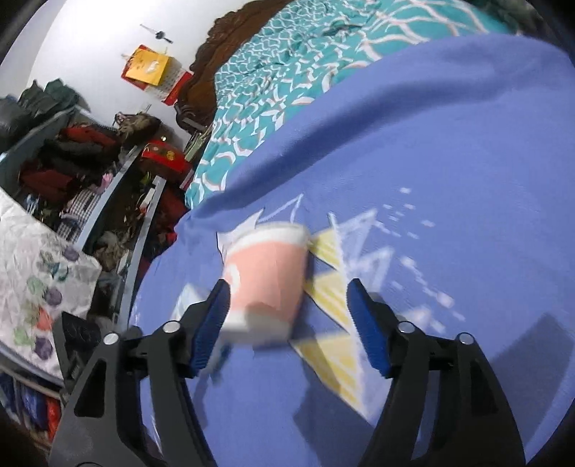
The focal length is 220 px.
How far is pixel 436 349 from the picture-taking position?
0.204ft

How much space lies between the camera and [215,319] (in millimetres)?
90

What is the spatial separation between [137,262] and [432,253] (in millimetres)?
1346

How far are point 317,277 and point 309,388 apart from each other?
0.273 feet

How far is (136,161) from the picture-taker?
1.49 meters

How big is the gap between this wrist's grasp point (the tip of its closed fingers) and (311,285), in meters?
0.04

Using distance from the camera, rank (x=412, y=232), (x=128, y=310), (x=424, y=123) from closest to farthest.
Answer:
(x=412, y=232) → (x=424, y=123) → (x=128, y=310)

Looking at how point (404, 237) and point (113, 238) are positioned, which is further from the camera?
point (113, 238)

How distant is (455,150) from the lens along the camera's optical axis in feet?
0.41

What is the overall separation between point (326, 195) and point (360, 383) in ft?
0.52

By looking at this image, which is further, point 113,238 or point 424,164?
point 113,238

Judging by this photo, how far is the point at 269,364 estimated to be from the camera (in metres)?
0.15

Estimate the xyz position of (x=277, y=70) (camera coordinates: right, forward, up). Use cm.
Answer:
(-4.0, 72.9, 65.8)

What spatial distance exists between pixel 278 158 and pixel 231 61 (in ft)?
5.49

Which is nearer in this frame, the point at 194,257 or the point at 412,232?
the point at 412,232

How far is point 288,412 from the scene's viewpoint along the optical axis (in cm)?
11.8

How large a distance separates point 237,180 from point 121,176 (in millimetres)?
1578

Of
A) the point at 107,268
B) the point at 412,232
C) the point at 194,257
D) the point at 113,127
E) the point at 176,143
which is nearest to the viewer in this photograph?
the point at 412,232

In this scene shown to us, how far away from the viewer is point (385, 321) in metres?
0.08

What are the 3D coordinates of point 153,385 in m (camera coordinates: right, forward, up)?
(-0.040, 0.045, -0.045)

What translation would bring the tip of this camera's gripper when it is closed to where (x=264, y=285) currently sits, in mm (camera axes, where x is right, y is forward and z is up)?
(-17, 16, 1)

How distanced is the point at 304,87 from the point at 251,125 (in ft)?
0.57

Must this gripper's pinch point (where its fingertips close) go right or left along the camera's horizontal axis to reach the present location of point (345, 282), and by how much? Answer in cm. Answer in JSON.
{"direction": "right", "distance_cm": 3.8}

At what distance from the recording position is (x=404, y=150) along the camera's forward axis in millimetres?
160

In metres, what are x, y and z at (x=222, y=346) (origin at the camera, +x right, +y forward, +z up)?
(-0.066, 0.197, -0.116)

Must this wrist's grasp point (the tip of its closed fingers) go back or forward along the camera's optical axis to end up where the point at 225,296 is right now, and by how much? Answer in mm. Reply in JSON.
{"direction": "back", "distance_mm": 23}

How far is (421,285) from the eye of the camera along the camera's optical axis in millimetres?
109
